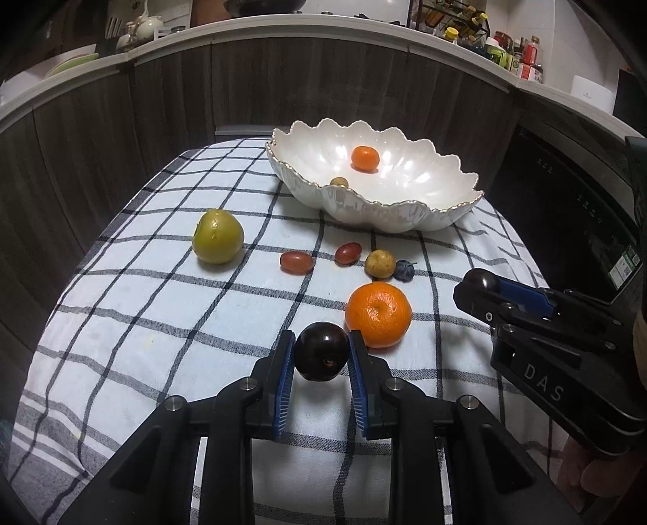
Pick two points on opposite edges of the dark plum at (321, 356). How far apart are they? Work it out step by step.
Actual size ≈ 2.8 cm
Edge pixels: (320, 382), (323, 321)
Apparent size = √((323 - 320)² + (382 - 321)²) = 61 px
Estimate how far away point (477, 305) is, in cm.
12.3
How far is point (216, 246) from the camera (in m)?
0.19
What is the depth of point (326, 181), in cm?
33.1
